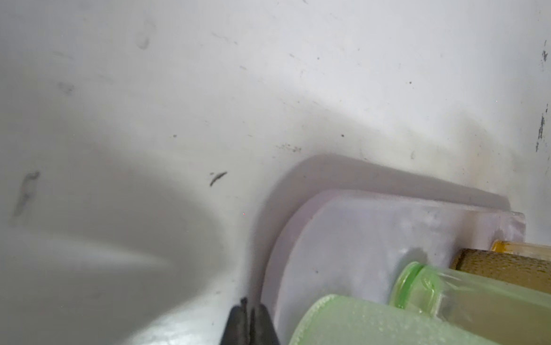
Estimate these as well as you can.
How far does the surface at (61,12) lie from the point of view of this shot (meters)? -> around 0.064 m
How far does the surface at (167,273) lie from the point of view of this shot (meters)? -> around 0.095 m
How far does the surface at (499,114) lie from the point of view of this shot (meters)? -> around 0.307 m
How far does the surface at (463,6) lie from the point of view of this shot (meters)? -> around 0.218 m
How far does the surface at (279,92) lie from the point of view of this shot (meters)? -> around 0.113 m
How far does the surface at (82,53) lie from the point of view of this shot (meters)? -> around 0.069 m
